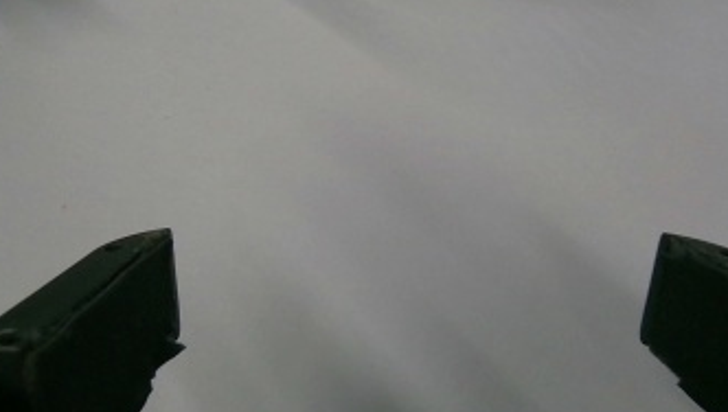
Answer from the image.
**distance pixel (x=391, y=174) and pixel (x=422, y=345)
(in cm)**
Roughly 6.2 cm in a straight line.

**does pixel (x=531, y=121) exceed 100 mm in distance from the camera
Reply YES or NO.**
YES.

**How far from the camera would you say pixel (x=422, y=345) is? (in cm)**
Estimated at 13.7 cm.

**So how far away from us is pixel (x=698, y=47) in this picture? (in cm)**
19.4 cm.

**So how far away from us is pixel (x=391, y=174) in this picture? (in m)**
Close to 0.171 m.

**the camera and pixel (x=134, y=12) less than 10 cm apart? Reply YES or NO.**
NO.

